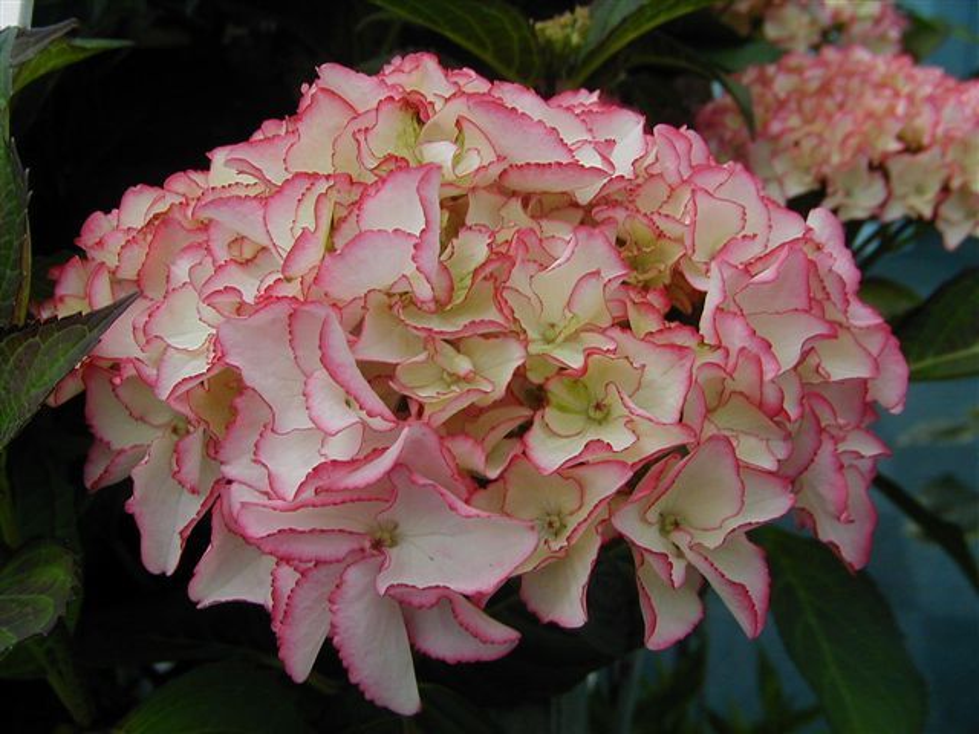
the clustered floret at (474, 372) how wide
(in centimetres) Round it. about 18 cm
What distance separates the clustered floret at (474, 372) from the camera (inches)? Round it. about 14 in
